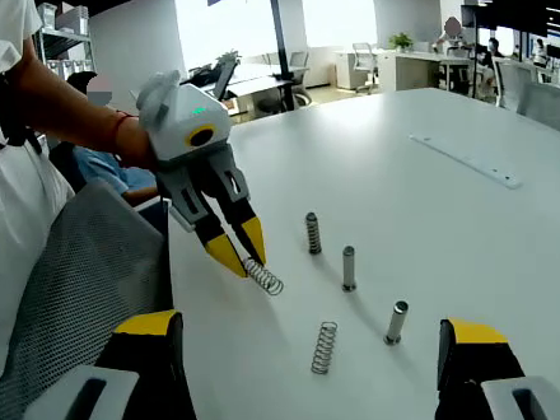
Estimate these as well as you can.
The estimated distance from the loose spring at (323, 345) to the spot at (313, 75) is 4992 millimetres.
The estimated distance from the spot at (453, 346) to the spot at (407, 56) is 3986 millimetres.
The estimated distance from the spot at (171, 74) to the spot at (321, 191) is 316 millimetres.
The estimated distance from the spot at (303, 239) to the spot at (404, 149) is 349 millimetres.
